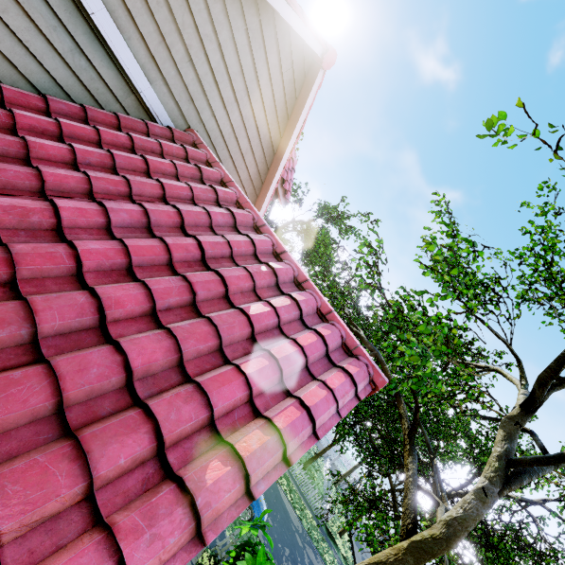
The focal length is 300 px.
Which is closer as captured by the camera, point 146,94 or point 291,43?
point 146,94

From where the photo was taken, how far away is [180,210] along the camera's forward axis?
12.4 feet

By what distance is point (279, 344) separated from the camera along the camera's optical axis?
324 cm

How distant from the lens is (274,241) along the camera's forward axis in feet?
15.0

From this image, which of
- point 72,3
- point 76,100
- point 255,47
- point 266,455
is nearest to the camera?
point 266,455

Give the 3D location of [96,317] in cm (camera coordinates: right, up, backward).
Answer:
(-149, -28, -244)

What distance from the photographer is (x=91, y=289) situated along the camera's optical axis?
2591mm

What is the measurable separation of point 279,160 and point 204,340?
18.6 feet

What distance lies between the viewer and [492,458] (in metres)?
5.27

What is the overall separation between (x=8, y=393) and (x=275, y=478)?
1907 mm

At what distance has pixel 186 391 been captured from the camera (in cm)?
240

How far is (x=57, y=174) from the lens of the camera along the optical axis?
315cm

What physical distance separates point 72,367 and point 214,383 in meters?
1.01

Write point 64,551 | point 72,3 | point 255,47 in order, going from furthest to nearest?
point 255,47 > point 72,3 > point 64,551

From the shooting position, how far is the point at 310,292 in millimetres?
4214

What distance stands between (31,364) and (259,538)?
15493 millimetres

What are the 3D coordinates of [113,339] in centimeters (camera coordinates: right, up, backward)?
(-135, -45, -242)

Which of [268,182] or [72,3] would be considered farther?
[268,182]

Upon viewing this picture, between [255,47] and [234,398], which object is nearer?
[234,398]

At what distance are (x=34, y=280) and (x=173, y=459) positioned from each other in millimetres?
1759

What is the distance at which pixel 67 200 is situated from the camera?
3.12m

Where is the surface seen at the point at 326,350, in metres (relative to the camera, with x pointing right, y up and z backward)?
(0.54, -0.83, -3.65)

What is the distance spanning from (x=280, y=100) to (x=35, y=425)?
21.2 feet
